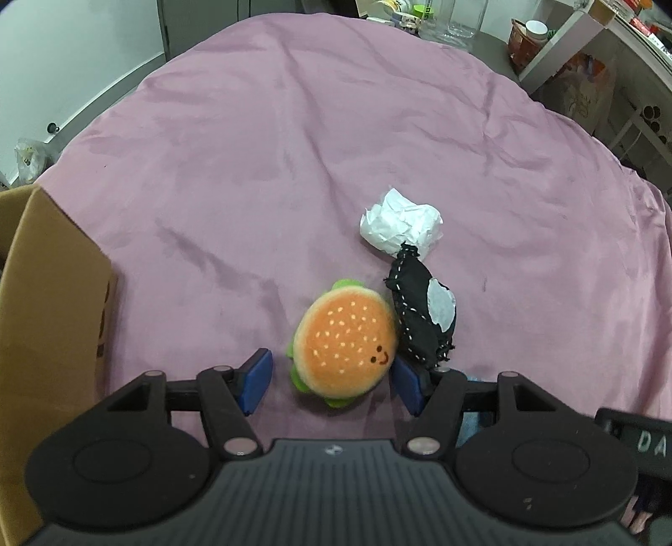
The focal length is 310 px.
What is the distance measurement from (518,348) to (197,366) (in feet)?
0.619

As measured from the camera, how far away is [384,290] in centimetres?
17.8

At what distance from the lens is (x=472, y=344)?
0.167 m

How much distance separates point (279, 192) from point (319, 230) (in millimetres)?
41

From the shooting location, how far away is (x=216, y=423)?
6.8cm

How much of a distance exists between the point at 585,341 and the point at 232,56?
0.437 meters

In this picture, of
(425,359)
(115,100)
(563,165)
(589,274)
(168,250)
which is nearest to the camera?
(425,359)

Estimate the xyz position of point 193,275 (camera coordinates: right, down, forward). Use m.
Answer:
(-0.083, -0.003, 0.175)

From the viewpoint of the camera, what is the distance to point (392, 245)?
0.172 meters

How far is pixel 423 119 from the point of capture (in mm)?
258

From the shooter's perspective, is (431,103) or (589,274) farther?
(431,103)

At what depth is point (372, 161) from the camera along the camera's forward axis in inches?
8.78

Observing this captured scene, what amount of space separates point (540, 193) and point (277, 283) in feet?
0.813

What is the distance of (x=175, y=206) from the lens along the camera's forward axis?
19.4 centimetres

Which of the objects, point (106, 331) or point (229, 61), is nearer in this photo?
point (106, 331)

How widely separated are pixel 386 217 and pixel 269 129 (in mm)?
129

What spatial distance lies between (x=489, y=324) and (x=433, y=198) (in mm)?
99

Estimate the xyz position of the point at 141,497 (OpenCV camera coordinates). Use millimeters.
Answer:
(-35, 39, 38)

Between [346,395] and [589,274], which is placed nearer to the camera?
[346,395]

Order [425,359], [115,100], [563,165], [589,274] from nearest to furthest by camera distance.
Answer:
[425,359], [589,274], [563,165], [115,100]

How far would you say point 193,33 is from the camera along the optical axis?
904mm

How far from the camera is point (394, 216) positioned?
0.576 feet

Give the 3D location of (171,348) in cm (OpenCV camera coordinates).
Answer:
(-9.0, 3.8, 15.5)
